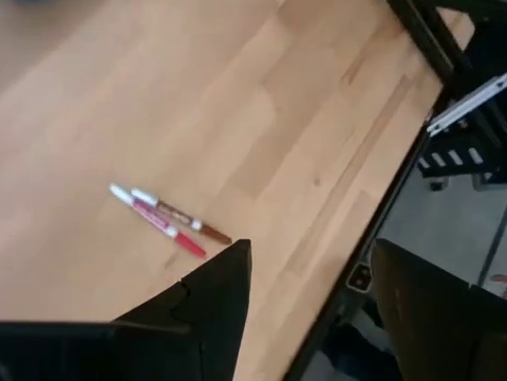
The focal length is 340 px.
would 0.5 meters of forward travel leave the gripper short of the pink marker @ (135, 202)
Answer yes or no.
No
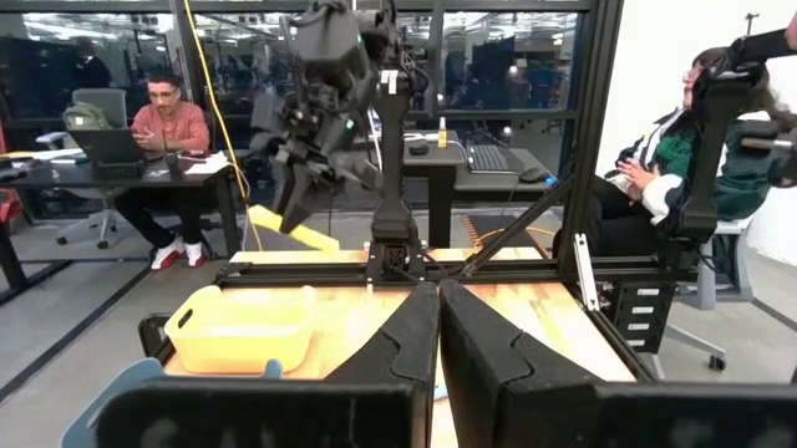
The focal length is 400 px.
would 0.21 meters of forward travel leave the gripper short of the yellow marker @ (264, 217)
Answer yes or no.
Yes
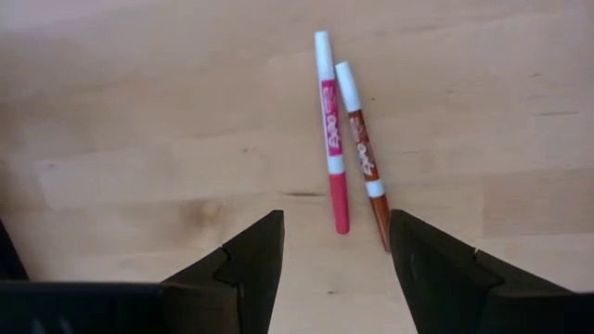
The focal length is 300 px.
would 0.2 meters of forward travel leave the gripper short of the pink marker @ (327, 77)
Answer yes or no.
No
